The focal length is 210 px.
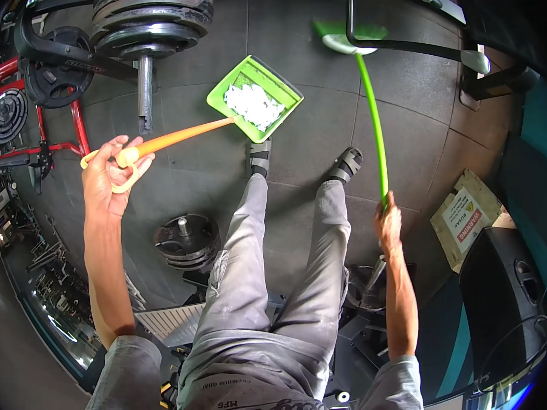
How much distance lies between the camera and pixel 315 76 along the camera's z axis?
30.29 inches

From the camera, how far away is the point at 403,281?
1.262ft

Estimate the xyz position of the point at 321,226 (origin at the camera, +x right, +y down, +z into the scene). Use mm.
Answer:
(167, 74, 720)

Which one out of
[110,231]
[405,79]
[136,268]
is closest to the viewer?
[110,231]

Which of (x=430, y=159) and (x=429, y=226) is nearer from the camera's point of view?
(x=430, y=159)

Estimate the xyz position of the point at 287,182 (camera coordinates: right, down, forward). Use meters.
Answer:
(0.071, -0.114, 1.086)

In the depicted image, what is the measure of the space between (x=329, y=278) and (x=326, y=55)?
0.84 meters

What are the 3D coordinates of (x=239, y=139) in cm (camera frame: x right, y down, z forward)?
(-16.6, -32.3, 99.8)

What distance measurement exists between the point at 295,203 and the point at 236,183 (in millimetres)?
344

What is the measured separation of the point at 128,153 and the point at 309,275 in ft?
1.68

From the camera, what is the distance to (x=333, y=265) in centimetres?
54.5

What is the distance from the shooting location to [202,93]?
34.80 inches

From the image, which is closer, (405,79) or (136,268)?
(405,79)

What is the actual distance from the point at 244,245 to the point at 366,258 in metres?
0.80

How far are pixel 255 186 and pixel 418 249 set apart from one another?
1.08 metres

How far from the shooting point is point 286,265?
1317 mm

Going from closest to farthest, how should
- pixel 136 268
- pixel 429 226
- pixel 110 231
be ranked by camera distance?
pixel 110 231 < pixel 429 226 < pixel 136 268

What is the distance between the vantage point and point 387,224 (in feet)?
1.55

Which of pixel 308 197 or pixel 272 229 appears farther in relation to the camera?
pixel 272 229

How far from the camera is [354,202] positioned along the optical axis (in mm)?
1060

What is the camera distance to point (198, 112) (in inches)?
38.17

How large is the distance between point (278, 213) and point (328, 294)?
74.4 cm

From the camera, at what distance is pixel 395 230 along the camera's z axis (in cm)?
47.0
